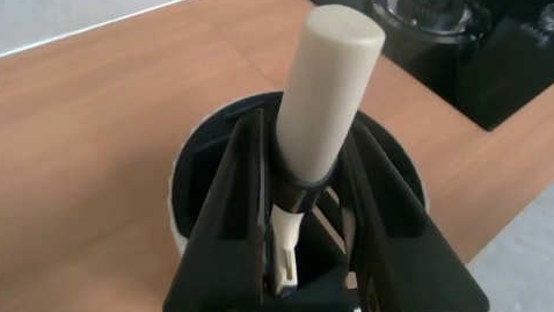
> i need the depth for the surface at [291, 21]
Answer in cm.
67 cm
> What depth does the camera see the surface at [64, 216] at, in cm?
39 cm
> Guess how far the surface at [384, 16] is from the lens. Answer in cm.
67 cm
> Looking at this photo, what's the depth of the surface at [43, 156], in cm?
43 cm
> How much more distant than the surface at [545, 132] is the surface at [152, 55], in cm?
9 cm
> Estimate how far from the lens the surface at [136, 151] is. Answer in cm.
45 cm
